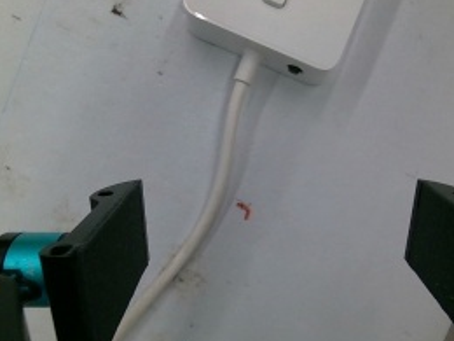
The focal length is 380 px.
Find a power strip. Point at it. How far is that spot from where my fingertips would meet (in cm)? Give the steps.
Where the fingertips would meet: at (277, 224), depth ≈ 11.4 cm
Power strip: at (294, 23), depth ≈ 19.2 cm
Forward = object depth − fingertip depth = 19.2 − 11.4 = 7.8 cm
Right of the fingertips ≈ 1.6 cm
Down from the fingertips ≈ -9.7 cm
Straight-line distance = √(forward² + right² + down²) = √(7.8² + 1.6² + (-9.7)²) = 12.5 cm
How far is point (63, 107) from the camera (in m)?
0.219
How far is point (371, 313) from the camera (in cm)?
23.1
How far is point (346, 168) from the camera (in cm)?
22.6
